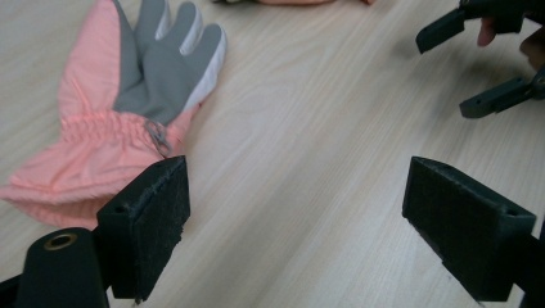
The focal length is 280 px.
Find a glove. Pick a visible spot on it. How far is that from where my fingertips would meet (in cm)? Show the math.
Where the fingertips would meet: at (297, 170), depth ≈ 11.2 cm
Glove: at (139, 80), depth ≈ 20.1 cm
Forward = object depth - fingertip depth = 20.1 - 11.2 = 8.9 cm
Right of the fingertips ≈ -10.6 cm
Down from the fingertips ≈ -6.0 cm
Distance = √(forward² + right² + down²) = √(8.9² + (-10.6)² + (-6.0)²) = 15.1 cm
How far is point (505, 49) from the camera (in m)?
0.31
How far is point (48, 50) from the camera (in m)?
0.25
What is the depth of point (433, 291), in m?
0.19
